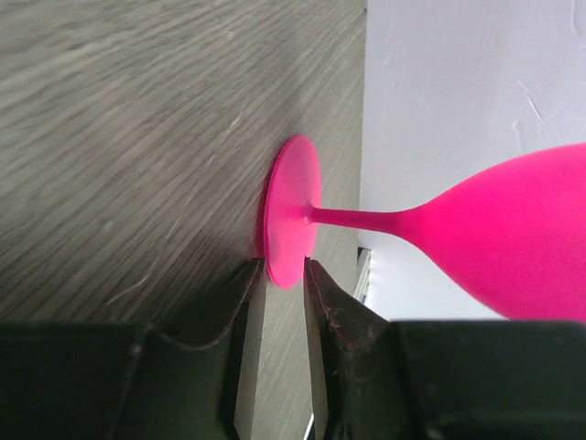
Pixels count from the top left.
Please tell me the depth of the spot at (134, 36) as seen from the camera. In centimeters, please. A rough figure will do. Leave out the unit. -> 8
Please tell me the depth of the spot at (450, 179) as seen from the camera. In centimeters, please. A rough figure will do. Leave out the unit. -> 37
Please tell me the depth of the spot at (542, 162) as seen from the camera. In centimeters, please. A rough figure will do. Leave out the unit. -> 13
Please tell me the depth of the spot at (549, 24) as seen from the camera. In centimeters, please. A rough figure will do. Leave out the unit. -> 26
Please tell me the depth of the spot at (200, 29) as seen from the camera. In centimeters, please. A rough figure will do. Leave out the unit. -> 9
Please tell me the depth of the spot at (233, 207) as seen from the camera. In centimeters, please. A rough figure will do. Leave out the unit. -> 13
